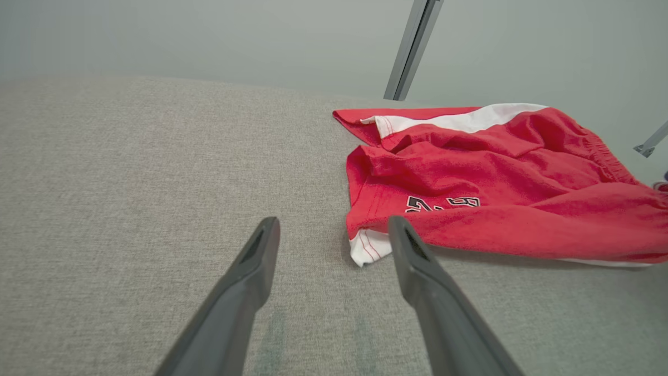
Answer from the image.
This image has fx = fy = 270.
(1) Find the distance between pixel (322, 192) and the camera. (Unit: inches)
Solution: 8.9 in
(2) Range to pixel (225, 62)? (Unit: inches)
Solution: 23.1 in
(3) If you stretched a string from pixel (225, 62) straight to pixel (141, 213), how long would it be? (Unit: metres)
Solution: 0.498 m
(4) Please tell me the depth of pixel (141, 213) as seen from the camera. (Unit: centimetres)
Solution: 18.6 cm
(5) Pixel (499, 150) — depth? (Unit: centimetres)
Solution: 25.9 cm
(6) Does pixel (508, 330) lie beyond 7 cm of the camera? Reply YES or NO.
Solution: YES
